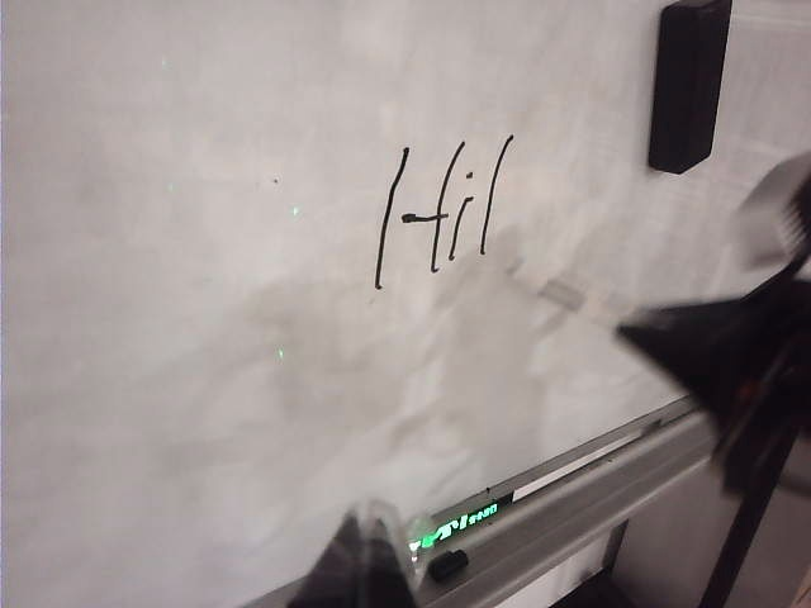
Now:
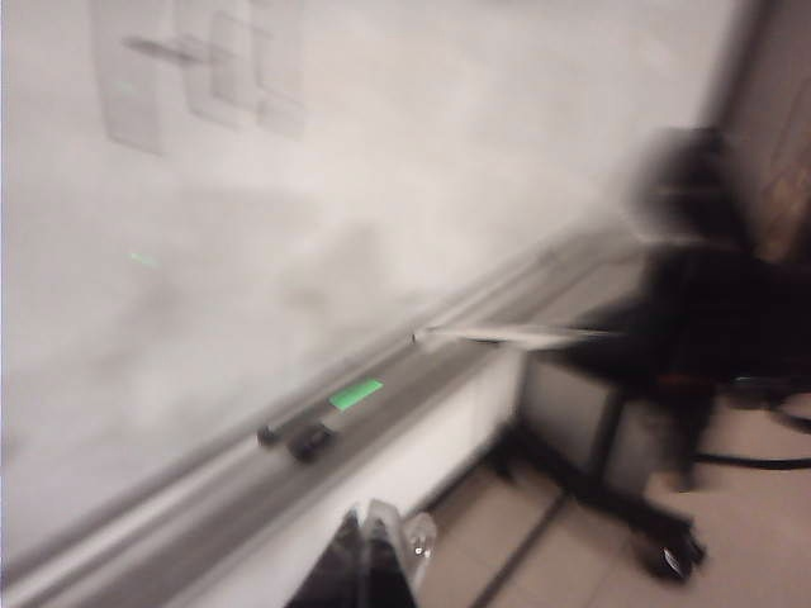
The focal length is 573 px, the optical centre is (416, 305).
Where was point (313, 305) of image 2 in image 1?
[459, 428]
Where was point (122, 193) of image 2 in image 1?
[351, 322]
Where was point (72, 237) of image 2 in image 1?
[309, 353]
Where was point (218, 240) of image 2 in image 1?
[404, 364]
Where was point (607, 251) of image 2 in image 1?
hidden
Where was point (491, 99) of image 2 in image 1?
[636, 263]
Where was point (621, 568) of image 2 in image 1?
out of view
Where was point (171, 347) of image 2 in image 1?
[347, 450]
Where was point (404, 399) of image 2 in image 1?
[519, 530]
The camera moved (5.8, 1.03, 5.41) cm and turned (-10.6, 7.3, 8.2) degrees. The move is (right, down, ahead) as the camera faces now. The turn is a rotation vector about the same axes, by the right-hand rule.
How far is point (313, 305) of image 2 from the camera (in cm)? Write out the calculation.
Same point in image 1: (459, 428)
Lens distortion: small
Without the rotation = (459, 428) rotated by (10.6, -7.3, -8.2) degrees = (395, 318)
Parallax in x = 395 - 313 = 82 px
Pixels from centre = 395 - 416 = -21 px
Depth = (focal length * move right - pixels from centre * move ahead) / parallax = (573 * 5.8 - (-21) * 5.41) / 82 = (3323.4 - (-113.61)) / 82 = 3437.01 / 82 = 41.9 cm
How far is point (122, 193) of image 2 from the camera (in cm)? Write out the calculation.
Same point in image 1: (351, 322)
Lens distortion: small
Without the rotation = (351, 322) rotated by (10.6, -7.3, -8.2) degrees = (270, 229)
Parallax in x = 270 - 122 = 148 px
Pixels from centre = 270 - 416 = -146 px
Depth = (focal length * move right - pixels from centre * move ahead) / parallax = (573 * 5.8 - (-146) * 5.41) / 148 = (3323.4 - (-789.86)) / 148 = 4113.26 / 148 = 27.8 cm
